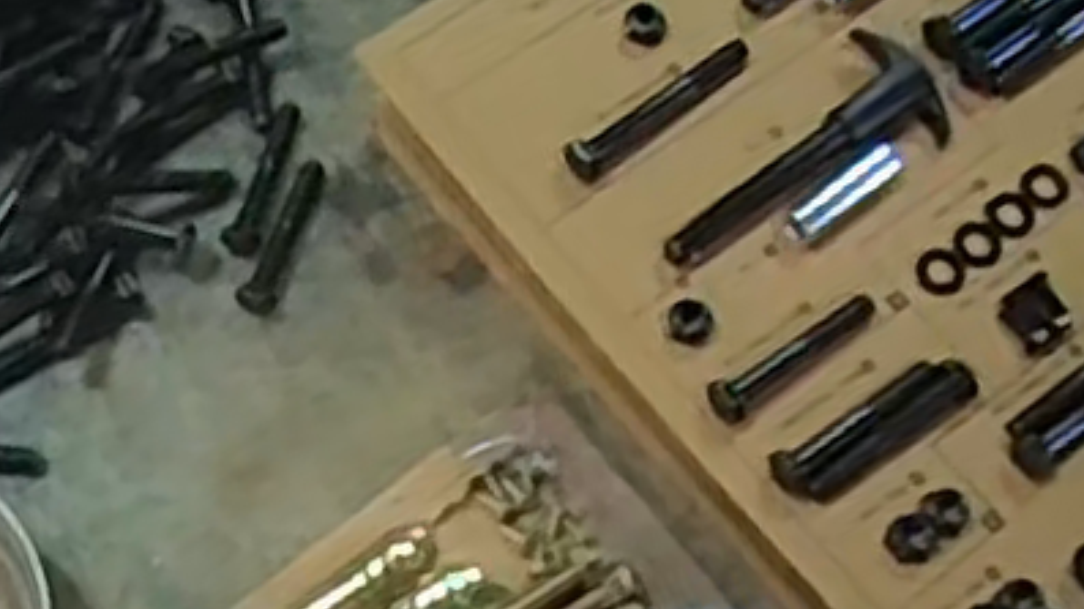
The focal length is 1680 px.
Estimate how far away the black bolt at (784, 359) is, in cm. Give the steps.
Opposite edges: (711, 411), (875, 311)
Actual size: about 7.3 cm
Size in pixels = sqrt((875 - 711)^2 + (411 - 311)^2) = 192 px
Depth = focal length * actual size / size in pixels = 1680 * 7.3 / 192 = 63.9 cm
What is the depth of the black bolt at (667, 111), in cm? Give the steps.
Opposite edges: (569, 170), (749, 57)
Actual size: about 8.6 cm
Size in pixels = sqrt((749 - 569)^2 + (170 - 57)^2) = 213 px
Depth = focal length * actual size / size in pixels = 1680 * 8.6 / 213 = 67.8 cm
